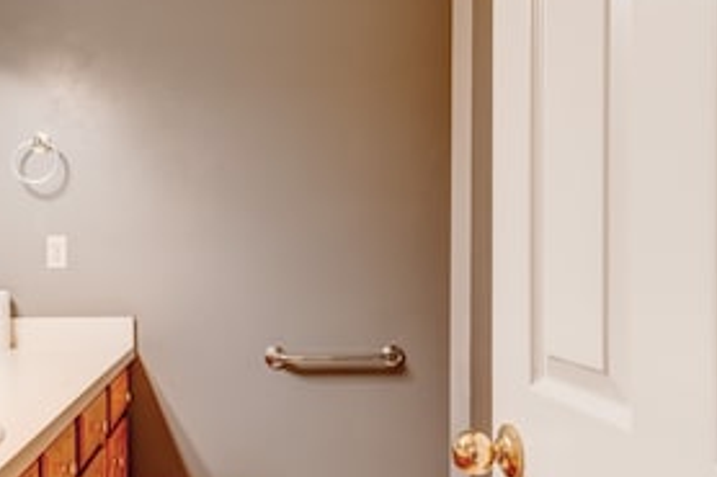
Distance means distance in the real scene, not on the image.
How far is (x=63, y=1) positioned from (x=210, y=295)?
119 centimetres

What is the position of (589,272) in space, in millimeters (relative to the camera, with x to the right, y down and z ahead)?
(209, 31, 699)

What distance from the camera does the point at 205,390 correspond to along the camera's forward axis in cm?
234

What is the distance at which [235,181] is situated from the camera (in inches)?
93.0

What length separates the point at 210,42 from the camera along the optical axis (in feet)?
7.67

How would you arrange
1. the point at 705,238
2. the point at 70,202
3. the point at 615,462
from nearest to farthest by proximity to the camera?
the point at 705,238 < the point at 615,462 < the point at 70,202

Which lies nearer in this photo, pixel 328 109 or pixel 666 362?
pixel 666 362

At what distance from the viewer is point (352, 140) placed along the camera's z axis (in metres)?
2.44

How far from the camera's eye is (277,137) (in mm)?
2389

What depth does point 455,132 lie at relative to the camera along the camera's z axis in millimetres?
1320

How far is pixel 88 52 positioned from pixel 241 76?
555 millimetres

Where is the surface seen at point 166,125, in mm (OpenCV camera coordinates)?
(-700, -410, 2312)

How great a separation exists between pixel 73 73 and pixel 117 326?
921 millimetres

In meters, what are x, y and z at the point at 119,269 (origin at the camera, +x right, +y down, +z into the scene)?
(-0.86, 0.11, 2.29)

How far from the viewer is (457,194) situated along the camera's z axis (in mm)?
1315

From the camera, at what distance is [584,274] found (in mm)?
707

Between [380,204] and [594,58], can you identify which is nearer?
[594,58]

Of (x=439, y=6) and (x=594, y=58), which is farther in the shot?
(x=439, y=6)

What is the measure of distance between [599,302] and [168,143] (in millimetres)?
1908

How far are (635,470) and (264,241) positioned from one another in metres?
1.86

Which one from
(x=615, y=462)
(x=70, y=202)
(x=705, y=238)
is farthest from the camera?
(x=70, y=202)

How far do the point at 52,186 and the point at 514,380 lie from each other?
1909mm

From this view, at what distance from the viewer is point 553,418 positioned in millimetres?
761
